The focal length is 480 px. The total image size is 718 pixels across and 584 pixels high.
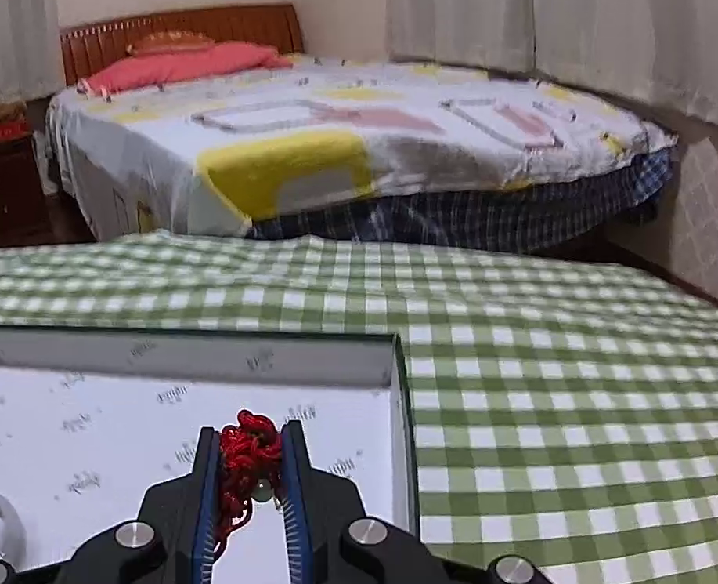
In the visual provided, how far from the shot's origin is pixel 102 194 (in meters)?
0.958

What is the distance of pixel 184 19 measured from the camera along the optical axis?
2.202 metres

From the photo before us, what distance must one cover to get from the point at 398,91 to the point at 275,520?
106.7cm

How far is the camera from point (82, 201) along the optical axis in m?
1.349

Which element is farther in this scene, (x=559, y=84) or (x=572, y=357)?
(x=559, y=84)

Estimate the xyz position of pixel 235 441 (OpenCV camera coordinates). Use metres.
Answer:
(-0.031, 0.039, 0.117)

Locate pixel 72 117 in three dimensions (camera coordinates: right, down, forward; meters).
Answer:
(-0.957, -0.633, 1.376)

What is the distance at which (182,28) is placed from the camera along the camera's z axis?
2.215m

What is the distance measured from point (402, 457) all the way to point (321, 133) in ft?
1.561

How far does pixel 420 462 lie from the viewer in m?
0.229

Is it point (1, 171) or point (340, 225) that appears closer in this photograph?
point (340, 225)

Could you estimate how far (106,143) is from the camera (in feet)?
2.768

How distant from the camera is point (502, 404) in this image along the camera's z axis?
26.8 cm

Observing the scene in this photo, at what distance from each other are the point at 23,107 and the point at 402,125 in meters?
1.935

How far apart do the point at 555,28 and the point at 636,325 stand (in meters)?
1.489

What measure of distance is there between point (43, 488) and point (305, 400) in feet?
0.495

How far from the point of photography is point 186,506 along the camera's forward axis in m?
0.077

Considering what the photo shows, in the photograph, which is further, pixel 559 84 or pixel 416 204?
pixel 559 84

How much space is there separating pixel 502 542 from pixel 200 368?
0.633 ft

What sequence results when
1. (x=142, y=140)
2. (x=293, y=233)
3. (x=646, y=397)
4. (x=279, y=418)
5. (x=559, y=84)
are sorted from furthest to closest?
(x=559, y=84)
(x=142, y=140)
(x=293, y=233)
(x=646, y=397)
(x=279, y=418)

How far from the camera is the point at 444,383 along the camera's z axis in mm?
283

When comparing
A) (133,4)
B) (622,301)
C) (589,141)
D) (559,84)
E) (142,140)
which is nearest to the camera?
(622,301)

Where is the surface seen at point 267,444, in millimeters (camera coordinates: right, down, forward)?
(-23, 40, 119)
